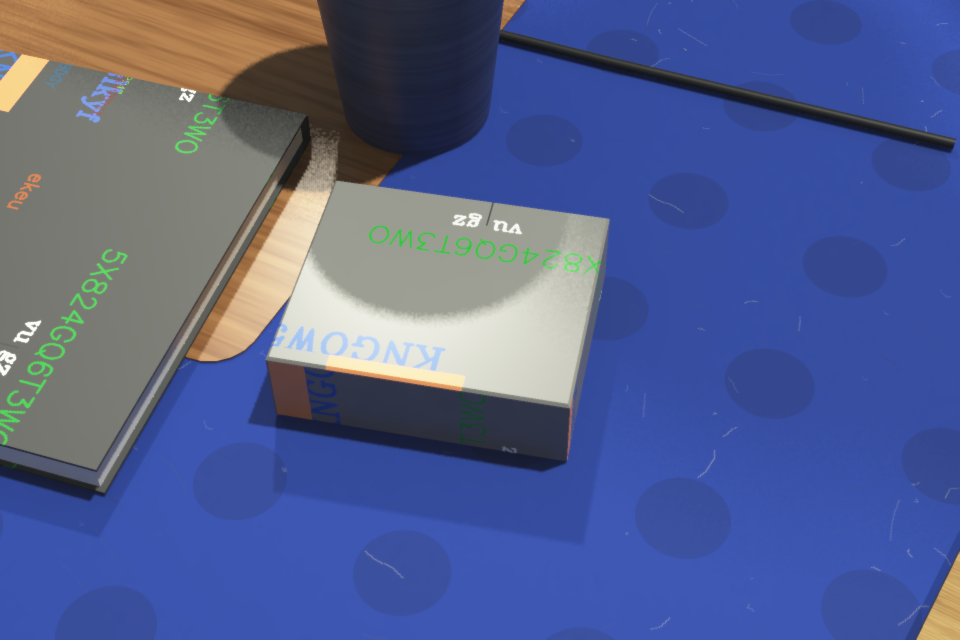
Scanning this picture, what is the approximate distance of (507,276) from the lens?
0.418 metres

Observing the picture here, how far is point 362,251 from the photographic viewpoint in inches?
16.71

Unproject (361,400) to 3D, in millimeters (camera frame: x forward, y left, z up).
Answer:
(404, 33, -22)

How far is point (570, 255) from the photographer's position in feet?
1.387

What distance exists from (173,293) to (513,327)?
4.11 inches

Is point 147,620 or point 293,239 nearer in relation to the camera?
point 147,620

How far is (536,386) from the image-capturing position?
1.284ft

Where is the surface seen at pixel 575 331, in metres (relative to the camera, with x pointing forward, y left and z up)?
(0.404, -0.026, -0.003)

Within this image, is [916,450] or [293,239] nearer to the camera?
[916,450]

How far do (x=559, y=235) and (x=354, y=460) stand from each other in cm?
8.9

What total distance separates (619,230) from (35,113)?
0.198 meters

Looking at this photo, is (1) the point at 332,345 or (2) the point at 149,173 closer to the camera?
(1) the point at 332,345

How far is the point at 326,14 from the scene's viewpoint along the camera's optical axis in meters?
0.454

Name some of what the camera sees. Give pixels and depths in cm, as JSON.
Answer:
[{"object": "box", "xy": [442, 319], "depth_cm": 40.7}]

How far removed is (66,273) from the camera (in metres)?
0.438

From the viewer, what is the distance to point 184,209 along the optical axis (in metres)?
0.455

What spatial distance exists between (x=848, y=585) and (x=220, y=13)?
1.013 feet

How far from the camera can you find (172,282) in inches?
17.14
